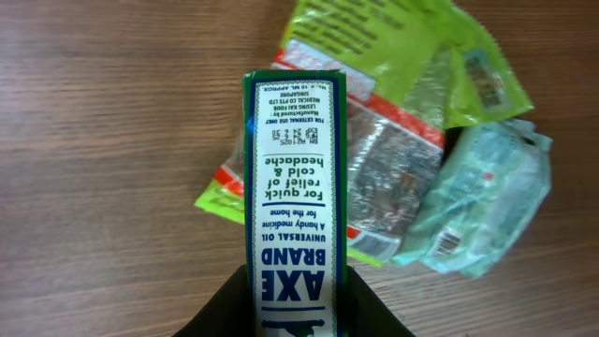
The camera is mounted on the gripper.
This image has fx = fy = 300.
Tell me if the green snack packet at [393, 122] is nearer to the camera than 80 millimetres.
Nope
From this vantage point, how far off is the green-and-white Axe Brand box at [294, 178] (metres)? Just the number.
0.08
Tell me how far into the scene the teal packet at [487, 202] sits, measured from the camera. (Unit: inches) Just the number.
8
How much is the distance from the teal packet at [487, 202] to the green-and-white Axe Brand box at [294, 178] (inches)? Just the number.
7
